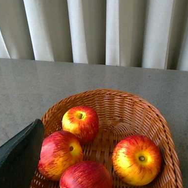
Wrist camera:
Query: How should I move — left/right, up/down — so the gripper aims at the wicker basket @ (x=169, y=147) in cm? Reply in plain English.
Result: Pointing the fingers straight at the wicker basket @ (x=169, y=147) calls for a shift of 9.2 cm to the right and 16.4 cm down.
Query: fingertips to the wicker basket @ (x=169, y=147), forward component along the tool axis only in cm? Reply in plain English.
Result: Measured along the approach axis, the fingertips are short of the wicker basket @ (x=169, y=147) by 13.4 cm.
